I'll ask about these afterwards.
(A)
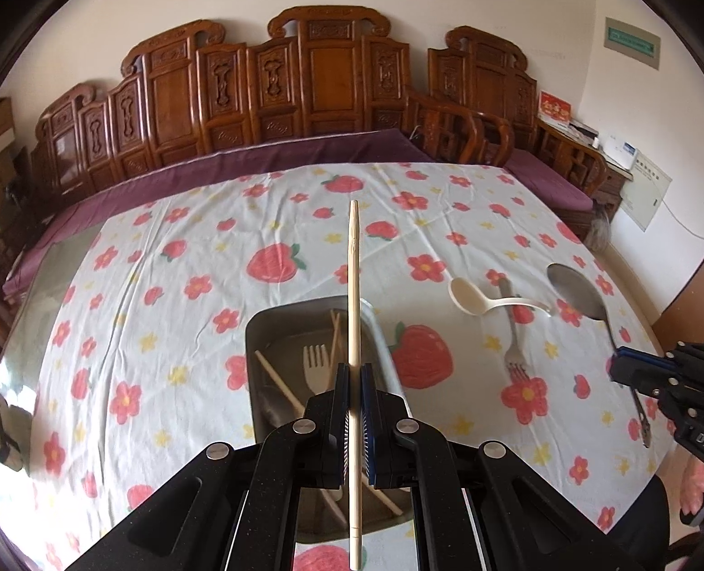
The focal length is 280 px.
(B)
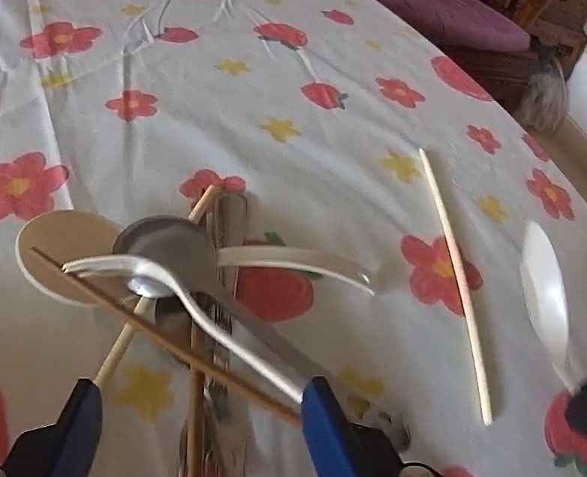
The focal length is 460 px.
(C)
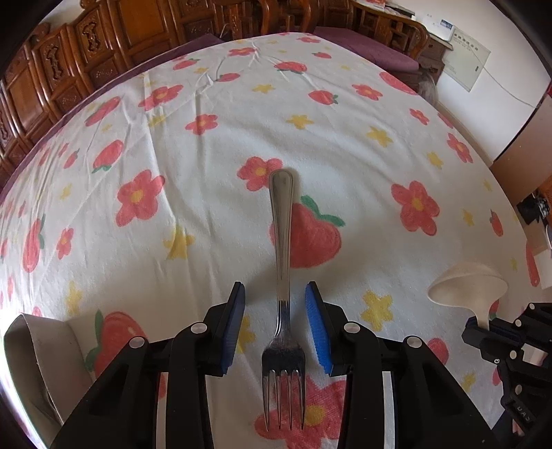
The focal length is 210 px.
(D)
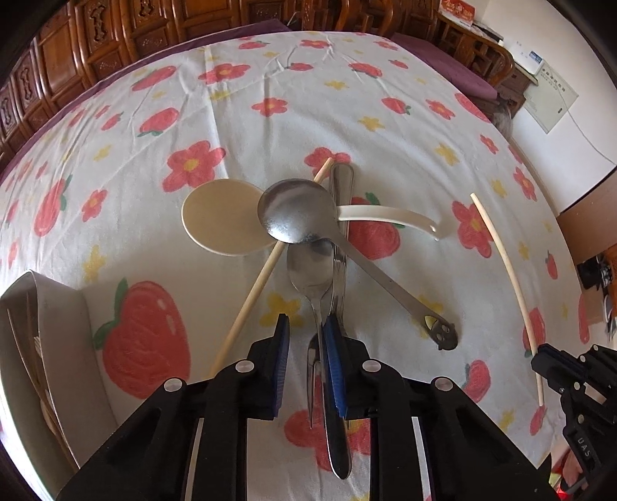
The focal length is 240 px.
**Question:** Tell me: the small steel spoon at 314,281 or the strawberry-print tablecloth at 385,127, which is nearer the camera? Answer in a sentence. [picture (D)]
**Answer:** When the small steel spoon at 314,281 and the strawberry-print tablecloth at 385,127 are compared by distance to the camera, the closer is the small steel spoon.

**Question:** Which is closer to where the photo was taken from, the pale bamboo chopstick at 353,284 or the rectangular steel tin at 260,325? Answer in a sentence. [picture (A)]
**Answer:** The nearer to the camera, of the pale bamboo chopstick at 353,284 and the rectangular steel tin at 260,325, is the pale bamboo chopstick.

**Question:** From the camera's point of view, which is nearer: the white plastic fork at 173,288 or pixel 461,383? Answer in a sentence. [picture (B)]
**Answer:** Of the white plastic fork at 173,288 and pixel 461,383, the camera is closer to the white plastic fork at 173,288.

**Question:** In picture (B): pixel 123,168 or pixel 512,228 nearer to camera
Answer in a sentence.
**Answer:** Checking pixel 123,168 against pixel 512,228, the one with less depth is pixel 123,168.

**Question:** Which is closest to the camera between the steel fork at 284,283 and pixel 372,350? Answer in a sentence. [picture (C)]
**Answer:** Depth-wise, of the steel fork at 284,283 and pixel 372,350, the nearer is pixel 372,350.

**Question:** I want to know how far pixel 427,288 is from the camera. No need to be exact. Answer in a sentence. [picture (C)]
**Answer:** From where the picture was taken, pixel 427,288 is about 13cm away.

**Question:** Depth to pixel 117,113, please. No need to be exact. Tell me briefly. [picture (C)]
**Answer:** The depth of pixel 117,113 is 21cm.

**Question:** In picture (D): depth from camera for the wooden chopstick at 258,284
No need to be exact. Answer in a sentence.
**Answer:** Measured from the camera, the wooden chopstick at 258,284 is 13cm away.

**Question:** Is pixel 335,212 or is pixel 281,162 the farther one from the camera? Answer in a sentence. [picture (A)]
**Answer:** Of pixel 335,212 and pixel 281,162, the more distant from the viewpoint is pixel 281,162.

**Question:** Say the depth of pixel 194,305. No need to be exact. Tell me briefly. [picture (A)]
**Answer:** Pixel 194,305 lies at roughly 32cm from the camera.

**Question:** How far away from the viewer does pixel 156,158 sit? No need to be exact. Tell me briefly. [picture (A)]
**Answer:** The estimated depth of pixel 156,158 from the camera is 94cm.

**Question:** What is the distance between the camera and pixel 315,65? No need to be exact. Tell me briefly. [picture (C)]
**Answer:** Looking through the camera, pixel 315,65 is about 25cm away.

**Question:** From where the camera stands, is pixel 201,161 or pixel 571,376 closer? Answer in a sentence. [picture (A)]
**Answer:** Out of pixel 201,161 and pixel 571,376, closest to the camera is pixel 571,376.

